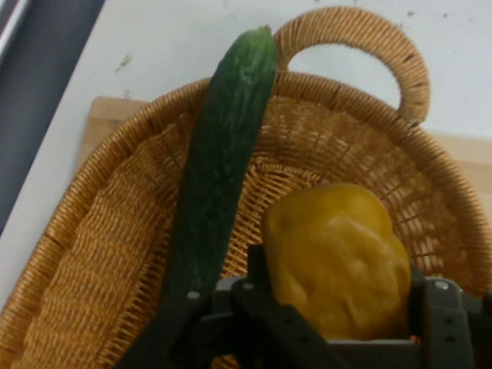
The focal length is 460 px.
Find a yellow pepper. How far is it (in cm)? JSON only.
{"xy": [337, 260], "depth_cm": 13.8}
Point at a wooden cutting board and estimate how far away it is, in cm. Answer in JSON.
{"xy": [472, 153], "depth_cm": 36.8}
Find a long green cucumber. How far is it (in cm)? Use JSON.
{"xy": [238, 92], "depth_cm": 25.4}
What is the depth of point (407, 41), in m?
0.273
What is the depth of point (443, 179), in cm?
29.1
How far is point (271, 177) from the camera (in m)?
0.356
